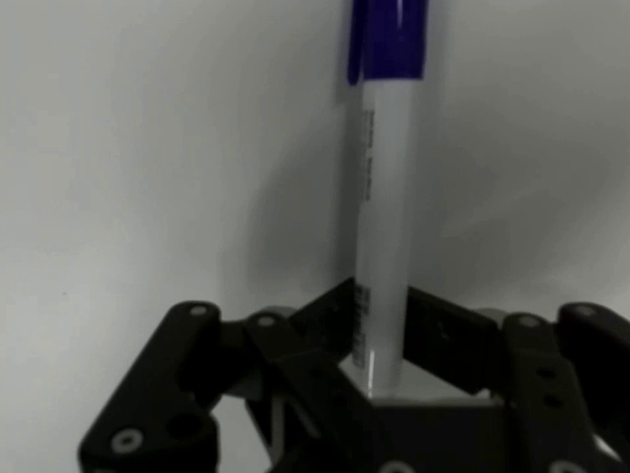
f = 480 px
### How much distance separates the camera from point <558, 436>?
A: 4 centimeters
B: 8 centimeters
B

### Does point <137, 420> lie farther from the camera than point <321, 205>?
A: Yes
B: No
B

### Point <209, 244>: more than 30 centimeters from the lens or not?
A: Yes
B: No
B

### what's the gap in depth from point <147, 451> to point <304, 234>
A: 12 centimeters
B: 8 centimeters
B

